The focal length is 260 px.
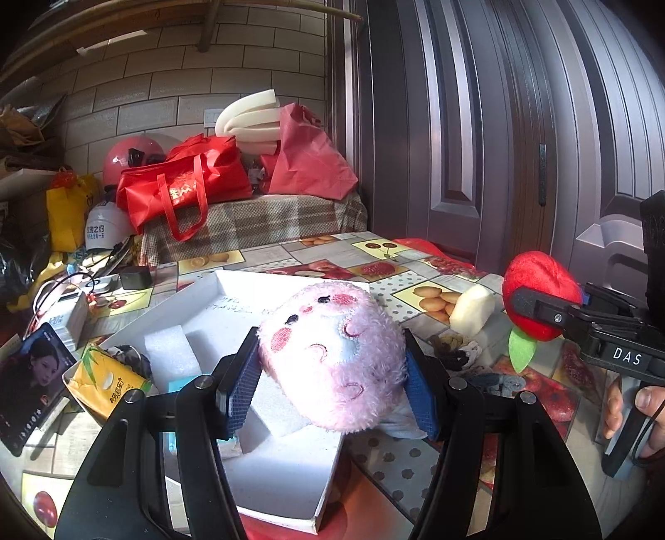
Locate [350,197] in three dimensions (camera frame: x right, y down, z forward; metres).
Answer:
(0.072, -0.246, 0.812)

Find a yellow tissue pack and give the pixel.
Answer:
(108, 384)

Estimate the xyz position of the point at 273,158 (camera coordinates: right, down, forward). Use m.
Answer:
(-0.194, -0.398, 0.823)

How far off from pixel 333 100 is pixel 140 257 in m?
0.930

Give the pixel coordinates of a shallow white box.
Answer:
(287, 494)

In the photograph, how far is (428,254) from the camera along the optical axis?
0.591 m

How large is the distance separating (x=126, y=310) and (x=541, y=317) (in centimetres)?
52.1

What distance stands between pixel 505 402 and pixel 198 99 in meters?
1.199

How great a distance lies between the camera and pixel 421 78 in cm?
73.1

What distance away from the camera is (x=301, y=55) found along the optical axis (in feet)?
2.958

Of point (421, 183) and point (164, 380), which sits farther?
point (421, 183)

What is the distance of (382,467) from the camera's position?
0.453ft

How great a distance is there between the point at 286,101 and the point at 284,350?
3.913 ft

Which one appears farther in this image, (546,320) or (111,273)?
(111,273)

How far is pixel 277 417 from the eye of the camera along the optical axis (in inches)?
6.42

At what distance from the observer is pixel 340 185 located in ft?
2.525

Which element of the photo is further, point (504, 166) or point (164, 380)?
point (504, 166)

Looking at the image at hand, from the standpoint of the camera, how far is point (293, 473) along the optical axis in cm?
13.1

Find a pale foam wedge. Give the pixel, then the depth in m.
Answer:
(471, 310), 0.258 m

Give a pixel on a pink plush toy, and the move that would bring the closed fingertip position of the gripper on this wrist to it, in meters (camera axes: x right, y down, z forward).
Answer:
(332, 357), offset (0.002, -0.005, -0.044)

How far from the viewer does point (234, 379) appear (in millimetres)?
75
